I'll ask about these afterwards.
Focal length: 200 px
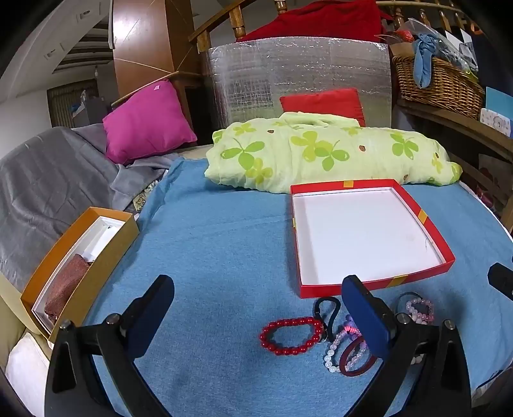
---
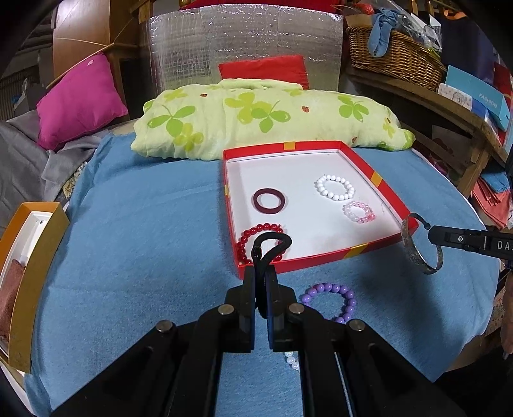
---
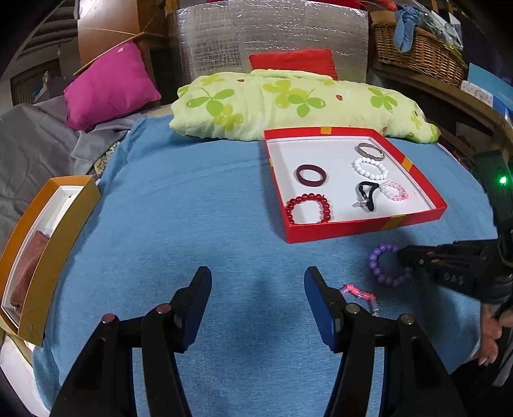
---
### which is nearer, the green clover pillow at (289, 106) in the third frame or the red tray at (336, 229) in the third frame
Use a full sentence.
Of the green clover pillow at (289, 106) in the third frame and the red tray at (336, 229) in the third frame, the camera is closer to the red tray.

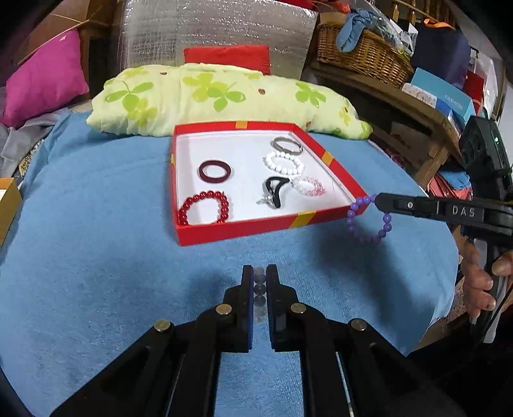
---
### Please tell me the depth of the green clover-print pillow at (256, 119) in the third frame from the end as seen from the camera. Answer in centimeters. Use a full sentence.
The range from the camera to the green clover-print pillow at (256, 119) in the third frame from the end is 40.1 centimetres.

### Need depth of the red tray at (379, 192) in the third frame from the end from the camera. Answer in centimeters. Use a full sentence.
The estimated depth of the red tray at (379, 192) in the third frame from the end from the camera is 30.2 centimetres.

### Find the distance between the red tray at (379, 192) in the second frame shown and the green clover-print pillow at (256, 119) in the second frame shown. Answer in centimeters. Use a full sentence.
distance from the red tray at (379, 192) in the second frame shown to the green clover-print pillow at (256, 119) in the second frame shown is roughly 29.9 centimetres

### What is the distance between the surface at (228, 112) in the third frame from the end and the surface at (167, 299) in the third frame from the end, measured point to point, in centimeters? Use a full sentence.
The estimated distance from the surface at (167, 299) in the third frame from the end to the surface at (228, 112) in the third frame from the end is 38.7 centimetres.

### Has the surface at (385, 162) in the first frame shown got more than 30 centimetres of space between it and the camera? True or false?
true

